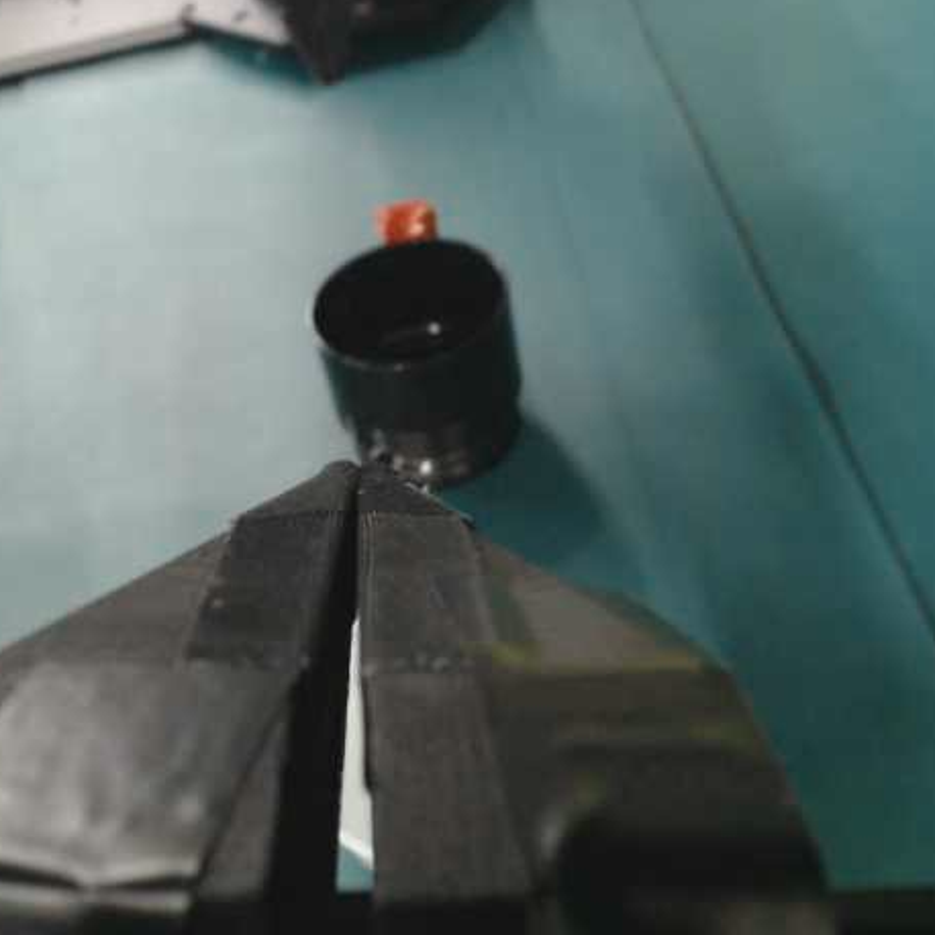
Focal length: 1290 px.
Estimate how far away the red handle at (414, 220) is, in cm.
52.1
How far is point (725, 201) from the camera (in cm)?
56.9
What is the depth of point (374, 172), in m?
0.638
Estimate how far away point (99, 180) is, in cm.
68.4
